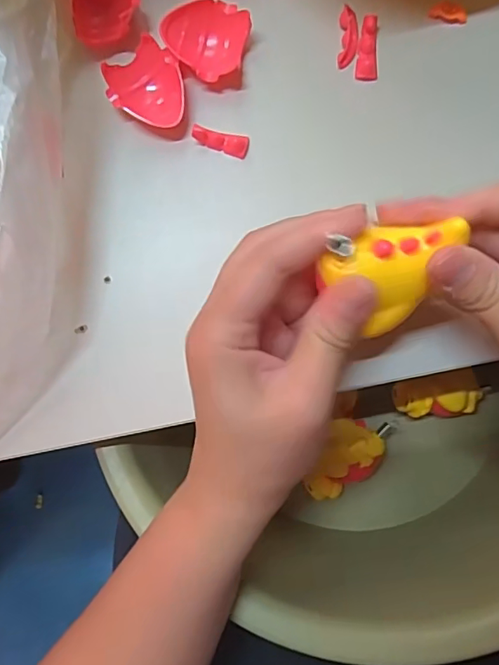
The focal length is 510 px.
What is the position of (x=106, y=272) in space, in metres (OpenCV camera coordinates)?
(-0.078, -0.033, 0.279)

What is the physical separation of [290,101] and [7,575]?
1.133m

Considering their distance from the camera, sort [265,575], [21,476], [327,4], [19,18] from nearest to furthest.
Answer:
[19,18] → [327,4] → [265,575] → [21,476]

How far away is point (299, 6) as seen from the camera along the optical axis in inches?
10.75

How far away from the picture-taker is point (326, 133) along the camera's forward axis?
0.912ft

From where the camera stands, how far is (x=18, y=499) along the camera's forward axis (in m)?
1.022

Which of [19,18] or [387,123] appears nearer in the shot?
[19,18]

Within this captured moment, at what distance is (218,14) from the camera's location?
26.7cm

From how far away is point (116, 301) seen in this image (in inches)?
11.08

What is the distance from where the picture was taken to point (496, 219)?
0.201 meters

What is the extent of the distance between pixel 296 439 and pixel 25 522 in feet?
3.413

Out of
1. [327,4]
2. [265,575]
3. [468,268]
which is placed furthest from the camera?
[265,575]

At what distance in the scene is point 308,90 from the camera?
10.87 inches

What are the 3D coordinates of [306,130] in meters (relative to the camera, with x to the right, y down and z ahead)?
(0.031, -0.109, 0.278)

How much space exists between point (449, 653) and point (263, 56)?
0.333 m

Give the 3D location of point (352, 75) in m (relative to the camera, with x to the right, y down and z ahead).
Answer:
(0.054, -0.137, 0.274)

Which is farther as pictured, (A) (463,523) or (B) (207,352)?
(A) (463,523)

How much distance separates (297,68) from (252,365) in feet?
0.557

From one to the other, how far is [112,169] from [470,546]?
1.109 ft

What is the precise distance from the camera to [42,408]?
28.0 cm

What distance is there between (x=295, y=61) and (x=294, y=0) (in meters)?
0.031

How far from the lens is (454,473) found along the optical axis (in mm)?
399

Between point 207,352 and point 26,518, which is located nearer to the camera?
point 207,352
